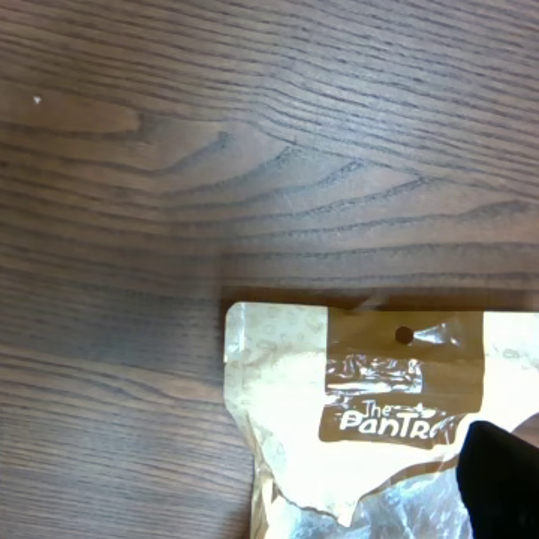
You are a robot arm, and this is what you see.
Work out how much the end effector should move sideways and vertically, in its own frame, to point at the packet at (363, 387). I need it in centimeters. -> You'd move 6.0 cm to the right and 6.2 cm down.
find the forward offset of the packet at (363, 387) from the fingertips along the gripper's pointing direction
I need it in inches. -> 3.6 in along the approach axis.
